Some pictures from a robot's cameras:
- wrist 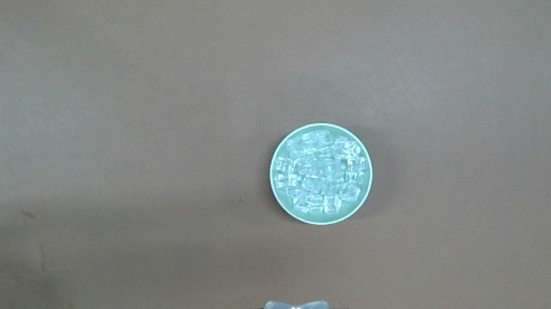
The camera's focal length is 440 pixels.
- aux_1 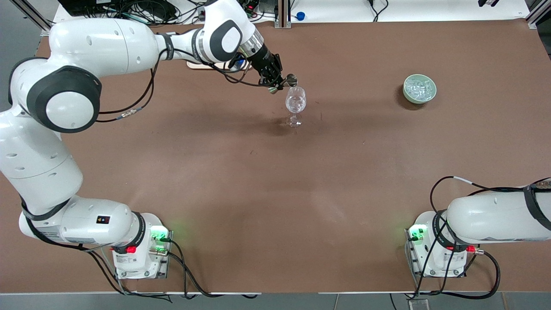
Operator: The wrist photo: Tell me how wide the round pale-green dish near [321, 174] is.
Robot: ~135 millimeters.
